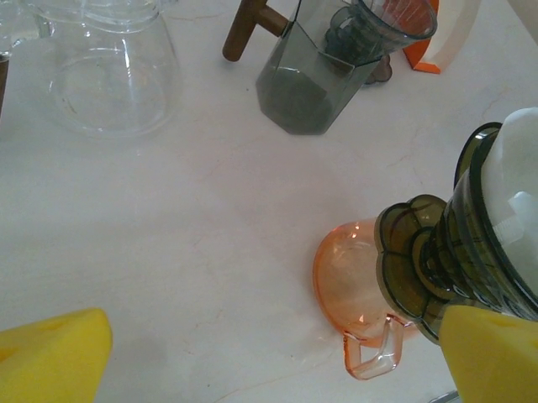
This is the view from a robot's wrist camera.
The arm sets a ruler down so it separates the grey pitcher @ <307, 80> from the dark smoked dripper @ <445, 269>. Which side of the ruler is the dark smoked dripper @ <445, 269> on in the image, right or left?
right
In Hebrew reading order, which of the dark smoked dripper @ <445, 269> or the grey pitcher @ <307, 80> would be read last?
the grey pitcher
